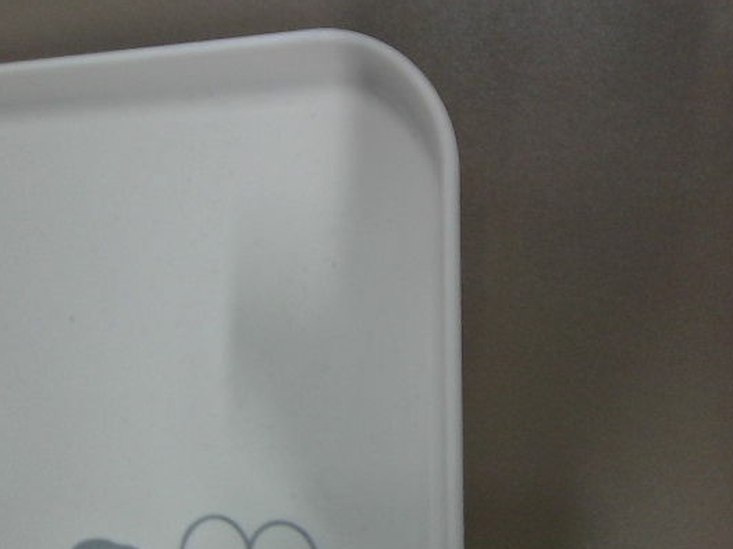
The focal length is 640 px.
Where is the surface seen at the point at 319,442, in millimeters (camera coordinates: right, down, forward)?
(-14, 51, 198)

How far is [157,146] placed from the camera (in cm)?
21.0

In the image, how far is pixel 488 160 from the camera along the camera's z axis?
0.19 meters

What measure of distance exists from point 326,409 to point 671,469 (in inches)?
4.08

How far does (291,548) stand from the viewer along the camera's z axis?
20.1cm

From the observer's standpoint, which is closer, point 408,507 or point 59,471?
point 408,507

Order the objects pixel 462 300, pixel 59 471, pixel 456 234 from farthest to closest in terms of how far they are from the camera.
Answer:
pixel 59 471 > pixel 462 300 > pixel 456 234

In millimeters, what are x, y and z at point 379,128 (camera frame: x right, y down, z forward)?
(4, -44, 191)

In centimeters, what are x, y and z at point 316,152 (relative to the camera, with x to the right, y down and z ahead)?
(-1.5, -3.8, 19.7)

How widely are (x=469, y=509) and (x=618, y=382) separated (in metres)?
0.06

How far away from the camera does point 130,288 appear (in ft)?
0.70

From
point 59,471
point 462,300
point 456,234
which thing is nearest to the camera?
point 456,234

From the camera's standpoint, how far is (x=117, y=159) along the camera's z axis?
0.701 feet

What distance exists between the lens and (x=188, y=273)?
20.9 cm

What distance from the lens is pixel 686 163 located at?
0.18 metres

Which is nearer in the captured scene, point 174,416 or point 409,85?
point 409,85

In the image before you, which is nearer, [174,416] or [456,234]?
[456,234]

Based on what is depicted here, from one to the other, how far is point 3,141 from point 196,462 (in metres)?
0.13

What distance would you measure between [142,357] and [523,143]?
0.14m

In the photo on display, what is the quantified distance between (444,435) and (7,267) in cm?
15.8

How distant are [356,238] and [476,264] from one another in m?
0.04

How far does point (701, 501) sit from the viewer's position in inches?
7.32

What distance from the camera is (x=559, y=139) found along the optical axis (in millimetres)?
189
